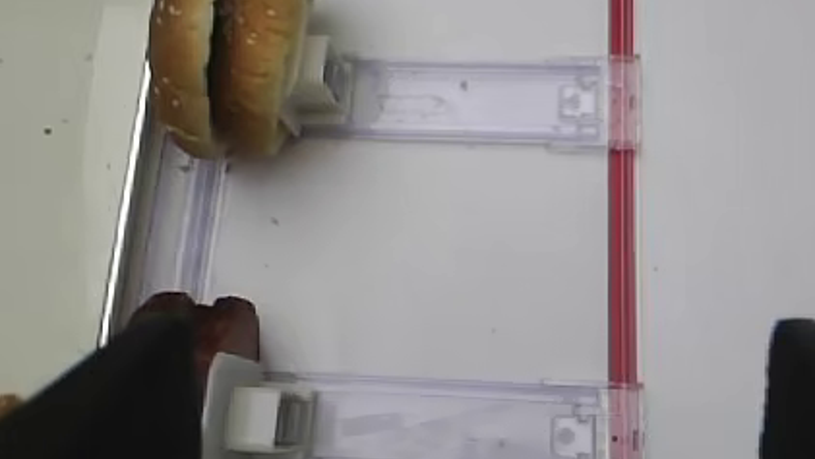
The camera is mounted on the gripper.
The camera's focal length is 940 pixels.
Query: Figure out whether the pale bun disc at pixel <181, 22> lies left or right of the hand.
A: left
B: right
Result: A
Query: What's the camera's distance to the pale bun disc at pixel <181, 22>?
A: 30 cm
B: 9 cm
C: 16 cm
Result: A
